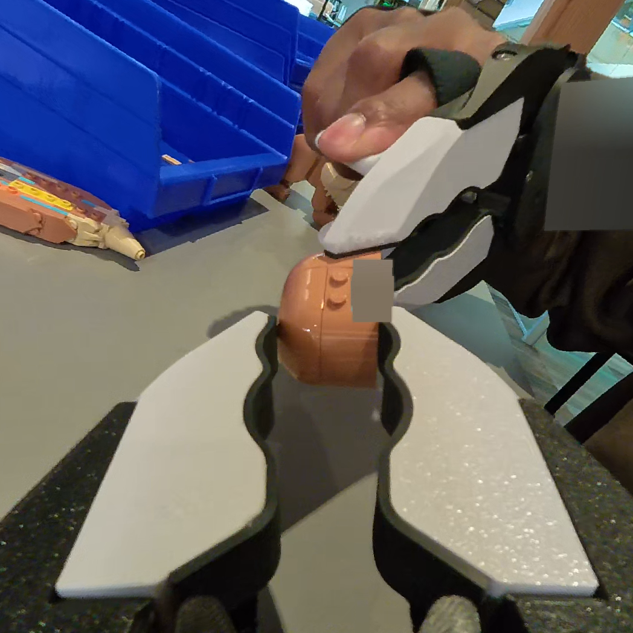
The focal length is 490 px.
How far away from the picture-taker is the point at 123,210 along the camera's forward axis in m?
0.305

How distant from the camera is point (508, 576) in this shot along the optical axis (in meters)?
0.061

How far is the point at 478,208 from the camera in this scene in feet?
0.642

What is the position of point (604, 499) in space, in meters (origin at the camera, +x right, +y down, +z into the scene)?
(0.044, 0.028, 0.071)

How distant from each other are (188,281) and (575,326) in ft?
0.987

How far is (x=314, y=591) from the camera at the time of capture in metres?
0.179

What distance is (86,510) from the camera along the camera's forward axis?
2.83 inches

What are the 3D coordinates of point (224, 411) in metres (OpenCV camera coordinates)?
(-0.017, 0.018, 0.091)

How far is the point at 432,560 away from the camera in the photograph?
6.4 cm

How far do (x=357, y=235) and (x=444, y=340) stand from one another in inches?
1.97

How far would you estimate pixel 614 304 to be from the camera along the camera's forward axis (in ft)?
1.206

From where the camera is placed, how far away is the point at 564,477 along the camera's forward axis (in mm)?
75

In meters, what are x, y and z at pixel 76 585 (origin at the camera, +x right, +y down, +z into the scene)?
(-0.031, 0.035, 0.061)

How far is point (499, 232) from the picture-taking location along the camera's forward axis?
220mm
